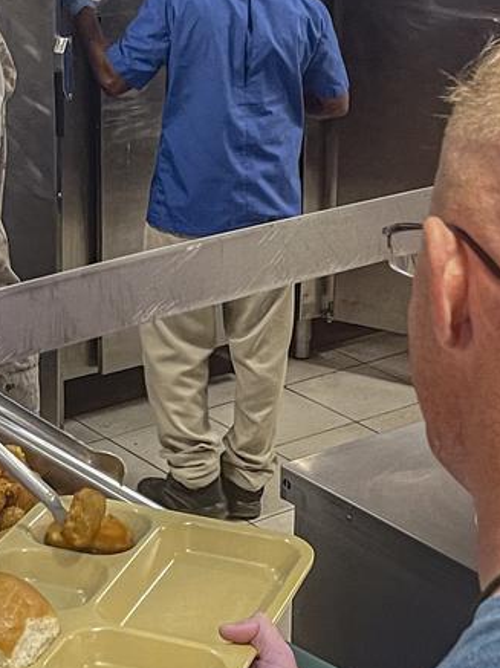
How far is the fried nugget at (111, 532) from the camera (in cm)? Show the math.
Opposite edges: (91, 541), (133, 541)
Physical span ≈ 4.5 cm
Span in pixels = 133 − 91 = 42 px
Focal length ≈ 1430 px
Distance = focal length × physical span / span in pixels = 1430 × 4.5 / 42 = 153.2 cm
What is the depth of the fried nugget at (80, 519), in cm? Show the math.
Opposite edges: (95, 490), (72, 548)
Physical span ≈ 6.7 cm
Span in pixels = √((95 − 72)² + (548 − 490)²) = 62 px
Distance = focal length × physical span / span in pixels = 1430 × 6.7 / 62 = 154.5 cm
